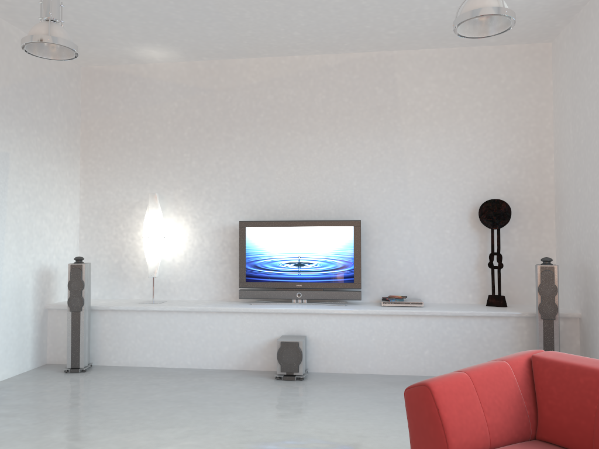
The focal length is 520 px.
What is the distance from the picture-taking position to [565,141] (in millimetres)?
5269

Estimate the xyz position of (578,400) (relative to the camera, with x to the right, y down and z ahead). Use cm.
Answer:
(130, 82, 241)

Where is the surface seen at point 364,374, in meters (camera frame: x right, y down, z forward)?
(0.65, 1.50, 5.20)

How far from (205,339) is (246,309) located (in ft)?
1.86

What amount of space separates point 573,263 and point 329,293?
2.46 m

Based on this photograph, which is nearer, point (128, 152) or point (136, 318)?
point (136, 318)

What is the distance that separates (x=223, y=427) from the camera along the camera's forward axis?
12.2ft

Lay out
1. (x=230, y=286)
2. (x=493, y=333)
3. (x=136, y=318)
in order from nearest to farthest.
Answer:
(x=493, y=333)
(x=136, y=318)
(x=230, y=286)

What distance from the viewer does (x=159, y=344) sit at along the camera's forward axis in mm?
5526

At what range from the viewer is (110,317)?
5.61 metres

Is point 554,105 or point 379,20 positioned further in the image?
point 554,105

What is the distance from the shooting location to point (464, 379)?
2.46 meters

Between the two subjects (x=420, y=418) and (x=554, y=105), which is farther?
(x=554, y=105)

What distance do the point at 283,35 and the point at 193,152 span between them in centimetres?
173

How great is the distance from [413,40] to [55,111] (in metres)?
4.06

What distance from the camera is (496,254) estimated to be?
5419 mm

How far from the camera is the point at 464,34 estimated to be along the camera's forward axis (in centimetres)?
347

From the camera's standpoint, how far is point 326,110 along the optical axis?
19.6 feet

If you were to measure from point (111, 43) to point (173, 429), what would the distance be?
4125 millimetres

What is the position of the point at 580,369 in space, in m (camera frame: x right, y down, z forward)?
(1.34, 0.69, 2.48)

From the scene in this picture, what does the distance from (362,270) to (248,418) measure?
2428mm

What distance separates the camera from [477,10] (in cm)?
317

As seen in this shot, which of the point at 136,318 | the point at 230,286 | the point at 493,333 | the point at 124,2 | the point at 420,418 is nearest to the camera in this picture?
the point at 420,418
